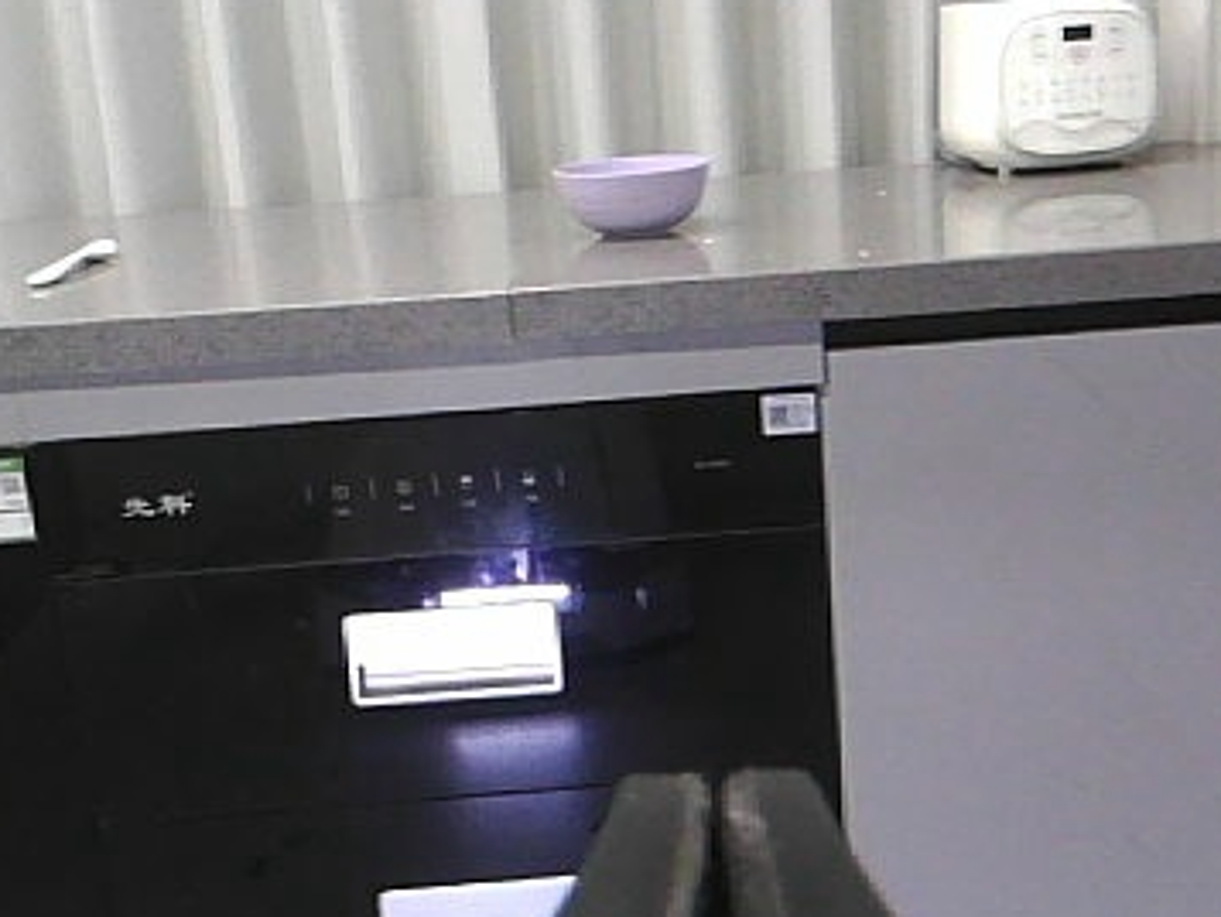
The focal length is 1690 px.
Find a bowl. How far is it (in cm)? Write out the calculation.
Location: (620, 193)
Edge pixels: (562, 195), (699, 195)
Size in pixels = 699 - 562 = 137 px
Real size ≈ 11.2 cm
Distance = focal length × real size / size in pixels = 1690 × 11.2 / 137 = 138.2 cm
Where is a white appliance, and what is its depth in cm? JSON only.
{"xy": [1044, 22], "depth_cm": 157.9}
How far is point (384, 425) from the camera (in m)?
1.246
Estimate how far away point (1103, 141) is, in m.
1.614
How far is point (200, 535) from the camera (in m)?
1.266
